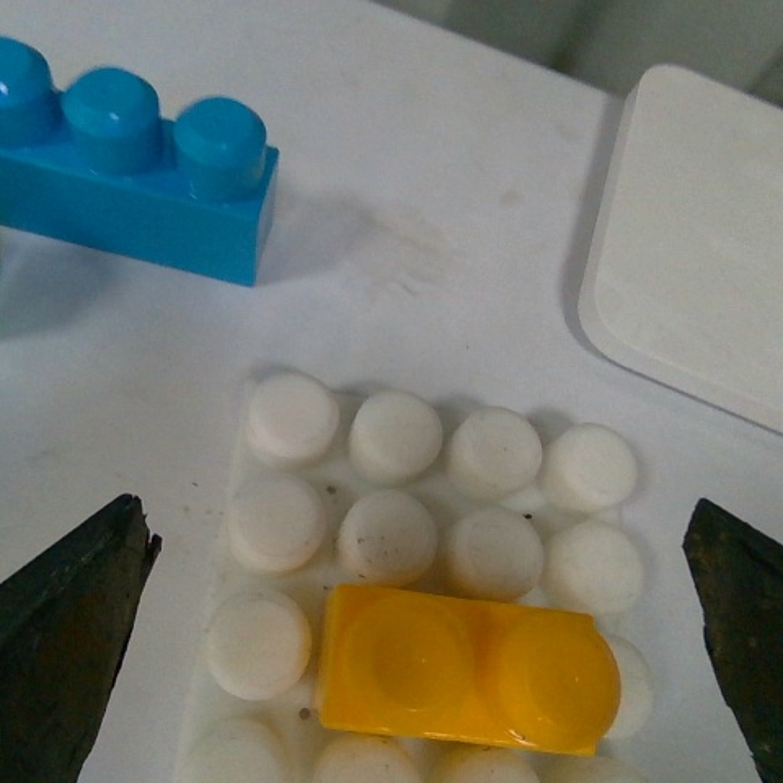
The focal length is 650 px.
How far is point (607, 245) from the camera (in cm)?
25.2
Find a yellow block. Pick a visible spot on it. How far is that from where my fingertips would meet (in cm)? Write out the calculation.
Where the fingertips would meet: pixel (413, 519), depth ≈ 10.2 cm
Yellow block: pixel (416, 664), depth ≈ 13.6 cm
Forward = object depth - fingertip depth = 13.6 - 10.2 = 3.4 cm
Right of the fingertips ≈ 0.4 cm
Down from the fingertips ≈ 3.7 cm
Straight-line distance = √(forward² + right² + down²) = √(3.4² + 0.4² + 3.7²) = 5.0 cm
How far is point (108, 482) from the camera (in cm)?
19.5
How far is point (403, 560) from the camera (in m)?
0.177
